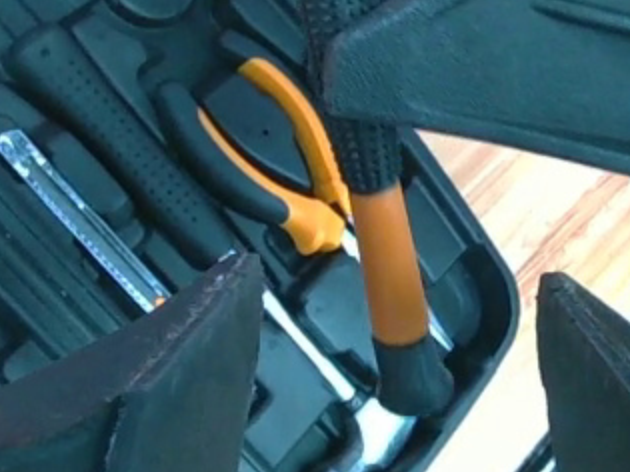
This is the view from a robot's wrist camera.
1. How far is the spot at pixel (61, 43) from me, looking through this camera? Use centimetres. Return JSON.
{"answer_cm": 28.7}
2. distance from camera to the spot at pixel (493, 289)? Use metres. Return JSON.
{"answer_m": 0.348}
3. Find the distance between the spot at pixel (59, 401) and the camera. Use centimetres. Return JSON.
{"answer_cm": 8.3}
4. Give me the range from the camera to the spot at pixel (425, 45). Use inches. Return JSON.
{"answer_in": 4.7}
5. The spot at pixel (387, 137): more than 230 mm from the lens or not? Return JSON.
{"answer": false}
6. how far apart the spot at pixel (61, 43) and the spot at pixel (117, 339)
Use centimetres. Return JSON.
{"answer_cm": 21.0}
